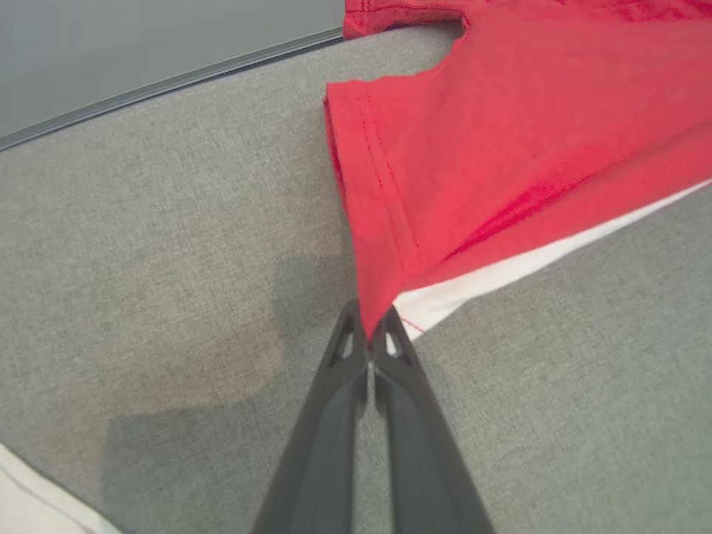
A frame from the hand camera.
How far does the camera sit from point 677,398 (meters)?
0.172
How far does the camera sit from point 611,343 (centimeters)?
17.1
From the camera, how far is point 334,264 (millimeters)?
165
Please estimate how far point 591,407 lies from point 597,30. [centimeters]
19.3
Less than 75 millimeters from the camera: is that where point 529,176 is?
no
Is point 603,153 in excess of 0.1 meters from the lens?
yes
